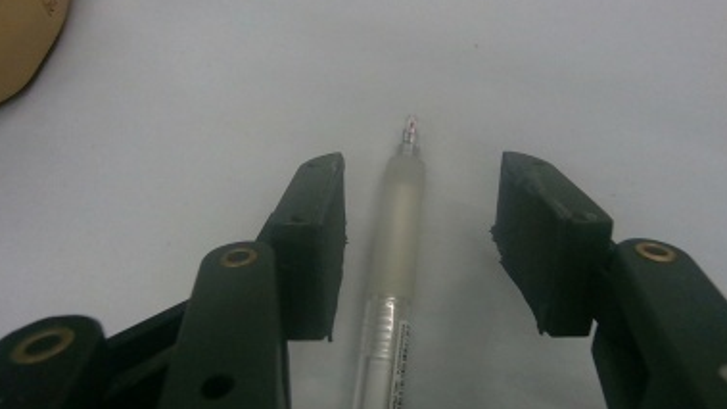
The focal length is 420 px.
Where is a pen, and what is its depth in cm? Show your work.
Position in the image: (396, 248)
Edges: (368, 267), (416, 272)
Span in the image = sqrt((416 - 368)^2 + (272 - 267)^2) = 48 px
Physical span ≈ 1.2 cm
Distance from the camera = focal length * physical span / span in the image = 420 * 1.2 / 48 = 10.5 cm
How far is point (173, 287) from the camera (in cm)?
11.0
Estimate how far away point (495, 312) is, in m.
0.109
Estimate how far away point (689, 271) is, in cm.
6.6
